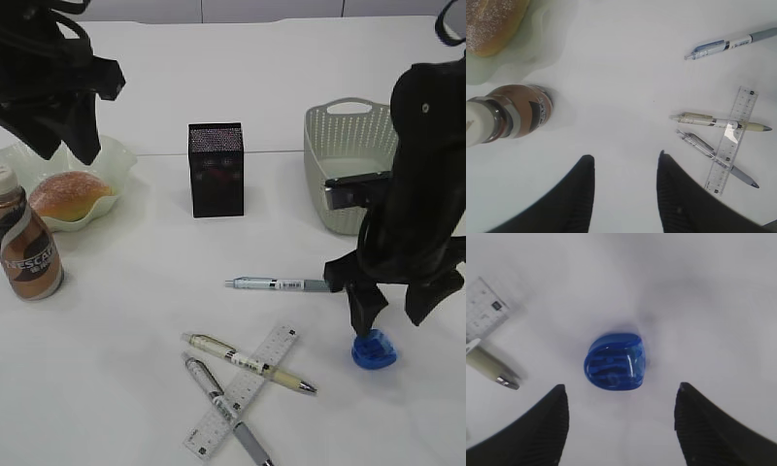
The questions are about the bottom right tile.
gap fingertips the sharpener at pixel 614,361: 37 millimeters
